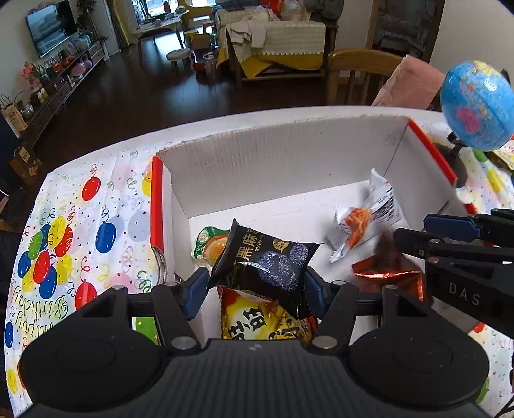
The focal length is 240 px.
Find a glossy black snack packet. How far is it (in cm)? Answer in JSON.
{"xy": [265, 266], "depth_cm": 13.2}
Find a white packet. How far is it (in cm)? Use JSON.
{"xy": [356, 225], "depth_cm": 21.1}
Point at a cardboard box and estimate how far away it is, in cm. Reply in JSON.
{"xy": [279, 177], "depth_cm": 26.3}
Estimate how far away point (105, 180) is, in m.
0.332
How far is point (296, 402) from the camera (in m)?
0.039
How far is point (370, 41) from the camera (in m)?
1.465
